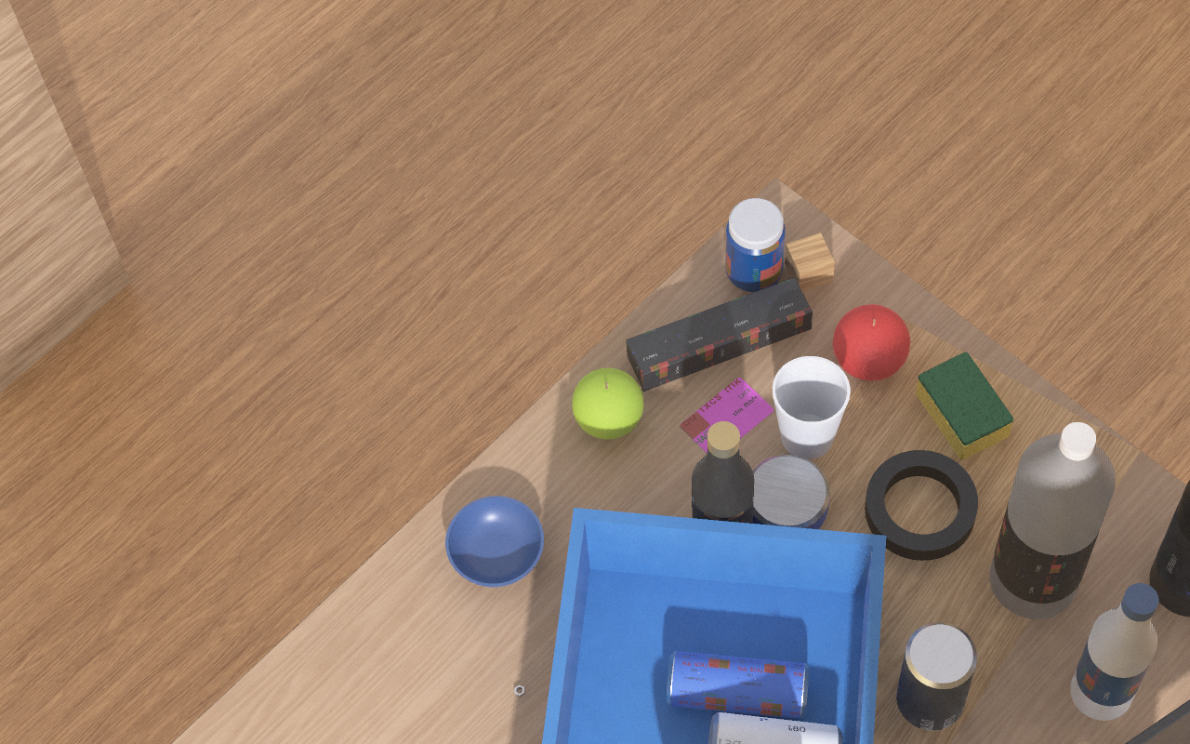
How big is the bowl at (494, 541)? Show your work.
Actual size ≈ 9.8 cm
Edge pixels: (445, 541), (543, 541)
Size in pixels = 543 - 445 = 98 px
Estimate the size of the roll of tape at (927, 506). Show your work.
Actual size ≈ 11.1 cm
Edge pixels: (866, 491), (974, 518)
Size in pixels = √((974 - 866)² + (518 - 491)²) = 111 px
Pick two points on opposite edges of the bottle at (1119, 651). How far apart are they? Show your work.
Actual size ≈ 5.8 cm
Edge pixels: (1088, 638), (1149, 664)
Size in pixels = √((1149 - 1088)² + (664 - 638)²) = 66 px
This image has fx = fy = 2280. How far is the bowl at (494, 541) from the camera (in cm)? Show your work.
Distance = focal length × actual size / size in pixels = 2280 × 9.8 / 98 = 228.0 cm
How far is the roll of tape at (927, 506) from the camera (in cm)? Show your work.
Distance = focal length × actual size / size in pixels = 2280 × 11.1 / 111 = 228.0 cm
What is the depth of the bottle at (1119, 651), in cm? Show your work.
Distance = focal length × actual size / size in pixels = 2280 × 5.8 / 66 = 200.4 cm
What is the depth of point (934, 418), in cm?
235.2
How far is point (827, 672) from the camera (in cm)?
222.9
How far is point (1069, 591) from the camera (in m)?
2.206
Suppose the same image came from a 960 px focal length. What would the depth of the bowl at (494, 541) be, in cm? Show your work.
Distance = focal length × actual size / size in pixels = 960 × 9.8 / 98 = 96.0 cm
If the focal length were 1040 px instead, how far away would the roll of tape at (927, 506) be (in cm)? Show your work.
Distance = focal length × actual size / size in pixels = 1040 × 11.1 / 111 = 104.0 cm
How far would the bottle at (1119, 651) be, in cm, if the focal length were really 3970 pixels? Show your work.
Distance = focal length × actual size / size in pixels = 3970 × 5.8 / 66 = 348.9 cm
